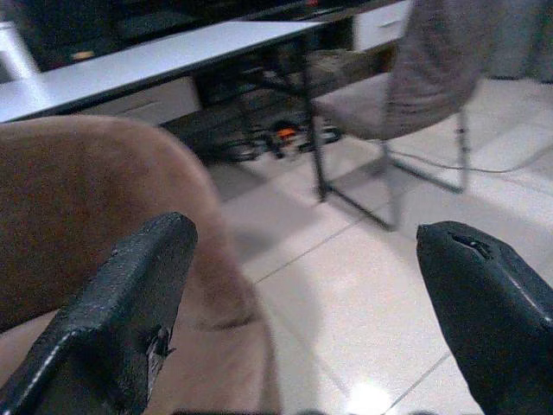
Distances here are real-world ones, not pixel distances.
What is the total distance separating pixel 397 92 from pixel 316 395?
2.735ft

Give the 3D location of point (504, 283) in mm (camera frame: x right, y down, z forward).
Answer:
(43, 14, 67)

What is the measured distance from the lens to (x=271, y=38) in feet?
3.36

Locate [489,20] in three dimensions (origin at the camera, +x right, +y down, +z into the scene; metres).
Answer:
(0.559, -0.498, 0.934)

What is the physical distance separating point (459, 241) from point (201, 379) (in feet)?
1.91

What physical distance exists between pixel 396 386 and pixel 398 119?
72.2 cm

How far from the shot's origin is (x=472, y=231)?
83mm

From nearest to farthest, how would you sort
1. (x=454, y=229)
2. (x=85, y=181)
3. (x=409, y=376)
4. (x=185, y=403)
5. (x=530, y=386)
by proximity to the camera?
(x=530, y=386), (x=454, y=229), (x=185, y=403), (x=85, y=181), (x=409, y=376)

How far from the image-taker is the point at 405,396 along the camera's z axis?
2.754 ft

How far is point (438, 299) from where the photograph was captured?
9.1 centimetres

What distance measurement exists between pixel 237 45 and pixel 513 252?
107.9cm

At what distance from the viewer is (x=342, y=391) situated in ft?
2.87

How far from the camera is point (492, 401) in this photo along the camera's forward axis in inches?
2.83

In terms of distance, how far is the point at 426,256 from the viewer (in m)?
0.10

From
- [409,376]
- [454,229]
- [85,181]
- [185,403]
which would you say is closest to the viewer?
[454,229]

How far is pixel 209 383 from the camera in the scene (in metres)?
0.56

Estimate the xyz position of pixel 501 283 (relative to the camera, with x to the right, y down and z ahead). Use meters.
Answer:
(0.042, 0.015, 0.067)

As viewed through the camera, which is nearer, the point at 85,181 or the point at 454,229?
the point at 454,229

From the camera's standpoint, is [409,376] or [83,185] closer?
[83,185]

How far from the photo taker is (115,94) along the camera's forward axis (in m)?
0.87

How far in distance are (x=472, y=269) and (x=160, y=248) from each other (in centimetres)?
6.7

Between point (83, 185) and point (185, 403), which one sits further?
point (83, 185)

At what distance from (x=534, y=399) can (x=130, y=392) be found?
0.07m
